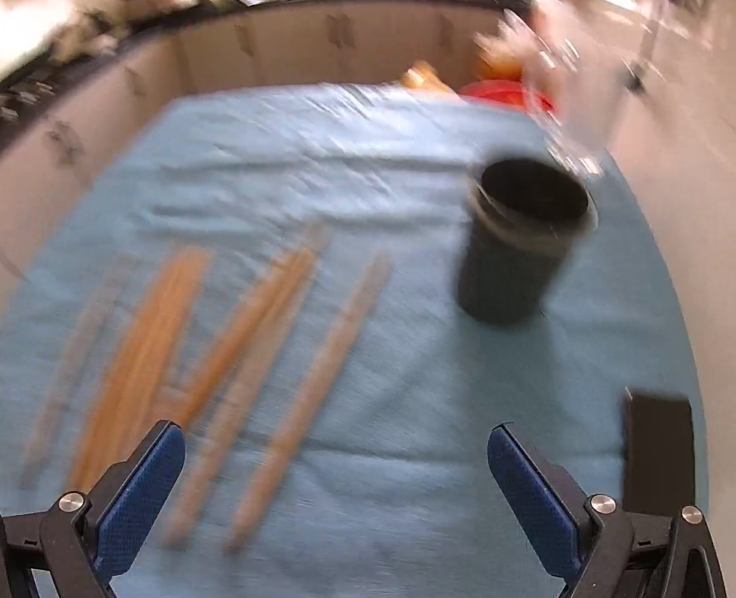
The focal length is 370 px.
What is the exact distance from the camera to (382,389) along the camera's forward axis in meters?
0.222

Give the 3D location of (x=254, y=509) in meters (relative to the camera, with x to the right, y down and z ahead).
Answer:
(-0.062, 0.118, 0.175)

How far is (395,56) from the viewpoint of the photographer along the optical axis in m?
1.174

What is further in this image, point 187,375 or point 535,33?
point 535,33

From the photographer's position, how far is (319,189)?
0.340m

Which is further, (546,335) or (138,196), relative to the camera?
(138,196)

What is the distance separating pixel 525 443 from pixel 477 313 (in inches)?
5.97

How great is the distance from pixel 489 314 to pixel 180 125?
500 mm

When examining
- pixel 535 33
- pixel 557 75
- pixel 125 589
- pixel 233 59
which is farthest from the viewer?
pixel 233 59

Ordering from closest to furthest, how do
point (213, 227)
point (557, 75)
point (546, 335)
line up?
1. point (546, 335)
2. point (213, 227)
3. point (557, 75)

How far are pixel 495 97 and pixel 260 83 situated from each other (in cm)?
101.8

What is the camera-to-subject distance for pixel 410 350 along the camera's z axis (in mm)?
239

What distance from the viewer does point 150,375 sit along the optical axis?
8.75 inches

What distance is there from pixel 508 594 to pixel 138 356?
0.955 ft

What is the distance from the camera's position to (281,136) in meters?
0.408

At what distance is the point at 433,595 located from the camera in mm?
146

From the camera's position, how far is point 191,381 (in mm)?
221

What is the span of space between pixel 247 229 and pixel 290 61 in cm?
129.4

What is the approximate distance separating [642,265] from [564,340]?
0.497ft

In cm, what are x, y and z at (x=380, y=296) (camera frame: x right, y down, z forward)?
(0.9, -0.1, 26.4)

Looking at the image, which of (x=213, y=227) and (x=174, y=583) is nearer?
(x=174, y=583)

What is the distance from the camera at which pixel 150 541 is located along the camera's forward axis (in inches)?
6.09

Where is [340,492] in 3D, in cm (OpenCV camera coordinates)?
(-1.4, 10.7, 18.3)
